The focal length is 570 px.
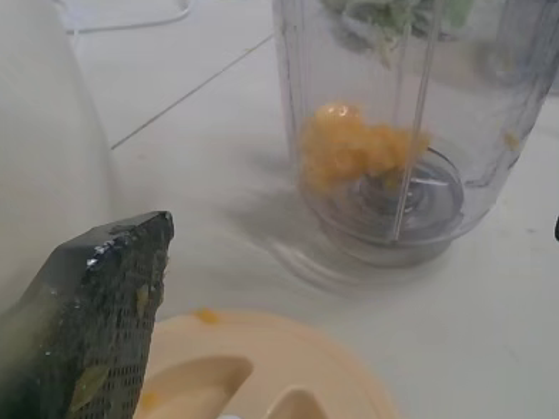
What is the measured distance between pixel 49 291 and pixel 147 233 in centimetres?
2.4

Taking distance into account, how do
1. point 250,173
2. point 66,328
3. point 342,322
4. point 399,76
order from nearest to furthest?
point 66,328 < point 399,76 < point 342,322 < point 250,173

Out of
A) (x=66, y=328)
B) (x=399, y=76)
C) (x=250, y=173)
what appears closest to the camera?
(x=66, y=328)

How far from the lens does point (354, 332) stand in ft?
0.802

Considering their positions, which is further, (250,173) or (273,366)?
(250,173)

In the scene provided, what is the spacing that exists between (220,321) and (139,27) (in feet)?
1.066

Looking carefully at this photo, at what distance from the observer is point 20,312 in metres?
0.065

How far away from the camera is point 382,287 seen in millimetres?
264

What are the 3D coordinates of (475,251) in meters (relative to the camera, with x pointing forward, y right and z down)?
(0.279, 0.099, 0.021)

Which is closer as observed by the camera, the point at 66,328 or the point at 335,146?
the point at 66,328

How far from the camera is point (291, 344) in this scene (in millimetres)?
214

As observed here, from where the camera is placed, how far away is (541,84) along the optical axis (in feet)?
0.679

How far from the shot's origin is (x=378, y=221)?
0.797 feet

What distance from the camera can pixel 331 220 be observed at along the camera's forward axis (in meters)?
0.261

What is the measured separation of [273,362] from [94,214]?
0.091 meters

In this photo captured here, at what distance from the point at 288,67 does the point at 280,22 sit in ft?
0.057

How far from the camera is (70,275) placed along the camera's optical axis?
6.9 centimetres

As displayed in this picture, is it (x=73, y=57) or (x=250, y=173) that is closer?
(x=73, y=57)

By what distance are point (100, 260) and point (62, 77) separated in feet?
0.491

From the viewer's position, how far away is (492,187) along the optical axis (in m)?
0.251

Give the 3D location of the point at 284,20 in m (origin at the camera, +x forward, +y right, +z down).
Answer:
(0.202, 0.002, -0.069)

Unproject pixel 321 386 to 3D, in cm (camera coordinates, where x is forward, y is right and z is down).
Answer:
(19.9, 1.5, 6.2)

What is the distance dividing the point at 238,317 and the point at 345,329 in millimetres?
50
